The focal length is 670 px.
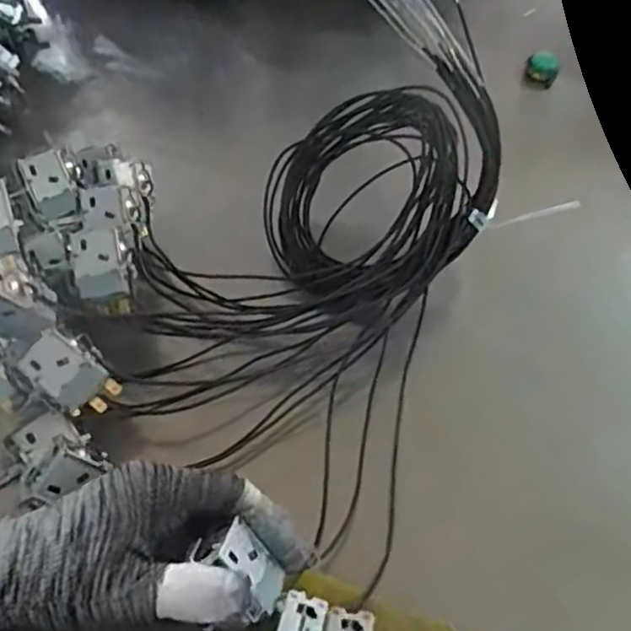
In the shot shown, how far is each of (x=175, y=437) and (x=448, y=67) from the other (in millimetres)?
326

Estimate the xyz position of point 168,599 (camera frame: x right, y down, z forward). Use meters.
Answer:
(-0.065, 0.126, 0.298)

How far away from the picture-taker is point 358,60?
0.682 meters

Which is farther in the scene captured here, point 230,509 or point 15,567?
point 230,509

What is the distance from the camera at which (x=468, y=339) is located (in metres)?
0.543

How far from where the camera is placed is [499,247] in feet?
1.834

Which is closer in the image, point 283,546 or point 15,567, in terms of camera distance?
point 15,567

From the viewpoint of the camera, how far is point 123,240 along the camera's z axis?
43.2cm

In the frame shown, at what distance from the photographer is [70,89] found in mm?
639

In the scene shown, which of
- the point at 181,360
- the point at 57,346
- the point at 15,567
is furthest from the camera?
the point at 181,360

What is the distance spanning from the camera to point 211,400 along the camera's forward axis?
0.468 meters

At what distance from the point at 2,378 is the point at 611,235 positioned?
47.0cm

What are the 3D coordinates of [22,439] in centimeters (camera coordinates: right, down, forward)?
(-17.7, 7.5, 40.4)

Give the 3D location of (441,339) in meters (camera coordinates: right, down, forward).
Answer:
(0.103, 0.020, 0.545)

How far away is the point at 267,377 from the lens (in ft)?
1.546

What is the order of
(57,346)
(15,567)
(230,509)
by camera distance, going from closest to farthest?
(15,567)
(230,509)
(57,346)

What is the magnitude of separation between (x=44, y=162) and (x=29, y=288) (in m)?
0.122

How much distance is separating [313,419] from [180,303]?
0.413 ft

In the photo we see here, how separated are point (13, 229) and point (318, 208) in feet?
0.746

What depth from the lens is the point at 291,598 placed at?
1.089 ft

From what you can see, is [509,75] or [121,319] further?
[509,75]

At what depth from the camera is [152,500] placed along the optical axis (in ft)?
1.058

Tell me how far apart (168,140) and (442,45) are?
0.802ft
